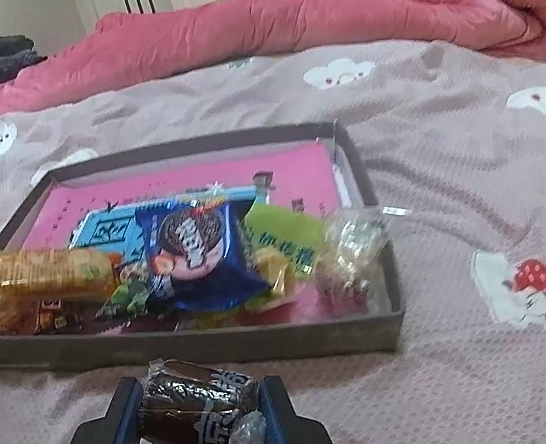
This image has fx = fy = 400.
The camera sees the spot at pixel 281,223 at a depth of 26.0 cm.
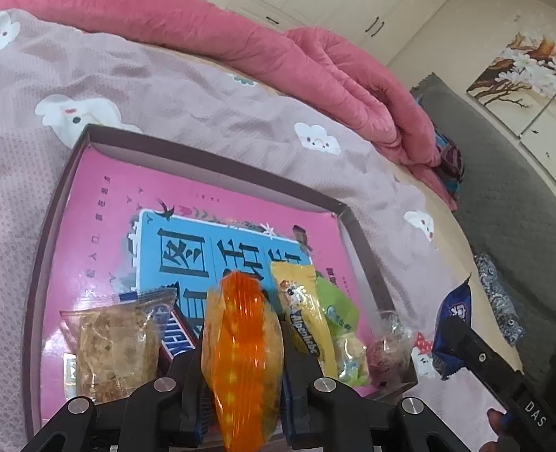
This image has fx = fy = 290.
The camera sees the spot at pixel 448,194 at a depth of 139.3 cm.
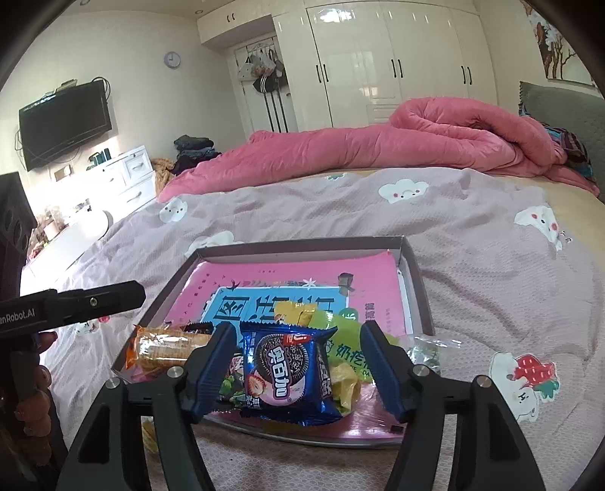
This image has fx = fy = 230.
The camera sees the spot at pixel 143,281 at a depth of 32.8 cm.
